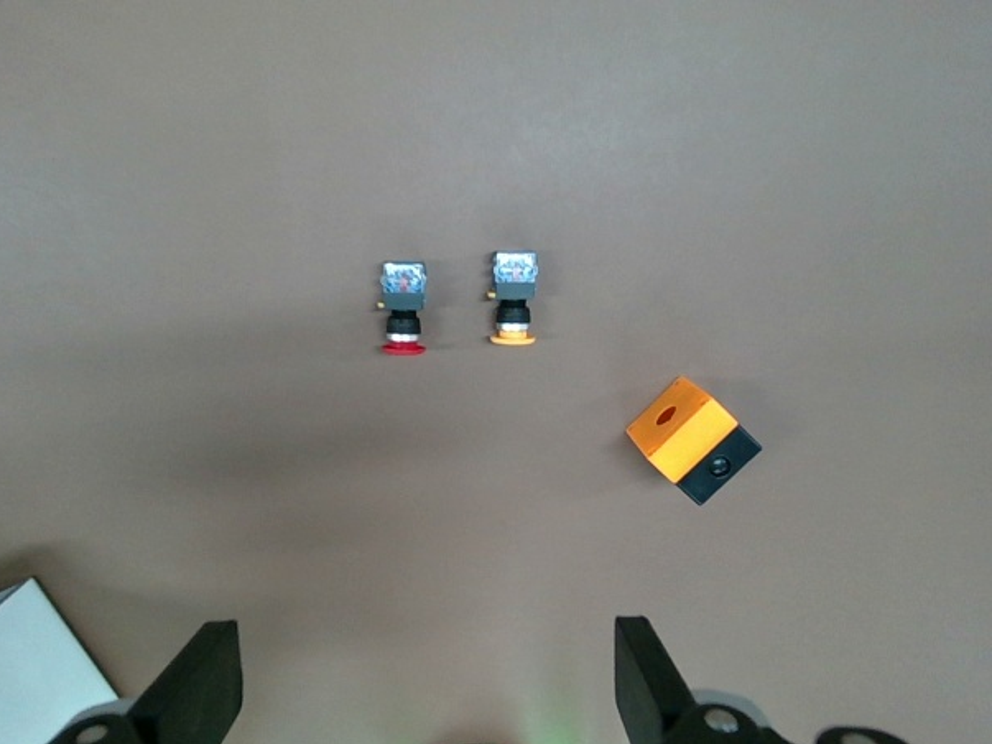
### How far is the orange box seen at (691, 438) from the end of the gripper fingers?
It measures 39.7 cm.

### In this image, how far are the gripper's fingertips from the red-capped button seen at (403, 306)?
It measures 38.5 cm.

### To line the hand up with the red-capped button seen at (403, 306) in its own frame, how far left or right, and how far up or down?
The gripper should go 3.9 cm to the left and 9.2 cm up.

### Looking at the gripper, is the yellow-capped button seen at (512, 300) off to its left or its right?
Right.

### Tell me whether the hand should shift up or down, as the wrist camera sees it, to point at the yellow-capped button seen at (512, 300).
Camera frame says up.

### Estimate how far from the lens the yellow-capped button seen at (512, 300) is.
Around 53.1 cm.

